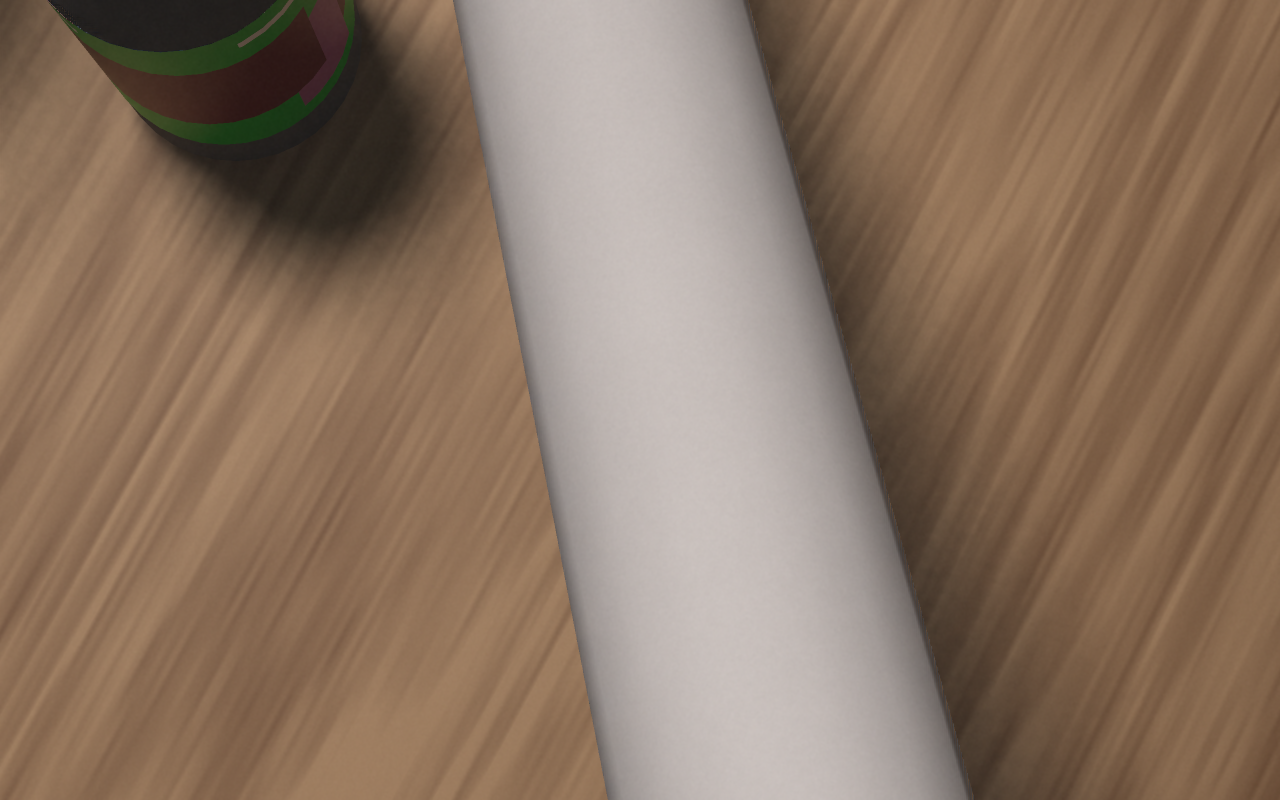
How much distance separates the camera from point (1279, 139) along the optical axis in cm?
49.9

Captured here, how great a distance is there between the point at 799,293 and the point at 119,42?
0.525ft

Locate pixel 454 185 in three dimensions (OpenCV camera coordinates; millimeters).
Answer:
(-39, -45, 495)

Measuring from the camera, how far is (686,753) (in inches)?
10.57

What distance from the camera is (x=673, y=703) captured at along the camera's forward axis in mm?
272

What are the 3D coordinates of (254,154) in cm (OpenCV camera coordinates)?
(-8.0, -5.1, 49.1)

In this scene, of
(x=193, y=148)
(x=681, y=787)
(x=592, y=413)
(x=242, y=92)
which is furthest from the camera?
(x=193, y=148)

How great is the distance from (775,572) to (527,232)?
0.066m

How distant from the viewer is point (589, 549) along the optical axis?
29.0 cm

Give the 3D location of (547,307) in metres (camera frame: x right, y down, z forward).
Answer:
(-0.012, -0.012, 0.308)

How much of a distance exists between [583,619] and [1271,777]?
239mm

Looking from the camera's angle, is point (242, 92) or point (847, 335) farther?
point (847, 335)

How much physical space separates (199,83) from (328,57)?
39 mm

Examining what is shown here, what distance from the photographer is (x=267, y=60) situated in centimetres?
43.6

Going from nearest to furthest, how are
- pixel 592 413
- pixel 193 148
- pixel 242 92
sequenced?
pixel 592 413 < pixel 242 92 < pixel 193 148

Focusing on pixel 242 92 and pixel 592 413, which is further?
pixel 242 92

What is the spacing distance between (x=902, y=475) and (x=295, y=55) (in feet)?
0.491

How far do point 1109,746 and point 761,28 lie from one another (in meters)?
0.165

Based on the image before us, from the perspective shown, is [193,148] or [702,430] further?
[193,148]

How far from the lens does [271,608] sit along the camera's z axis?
0.484 metres

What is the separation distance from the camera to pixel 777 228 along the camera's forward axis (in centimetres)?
30.9

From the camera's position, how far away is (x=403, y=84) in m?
0.498

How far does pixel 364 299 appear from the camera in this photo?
49.2cm
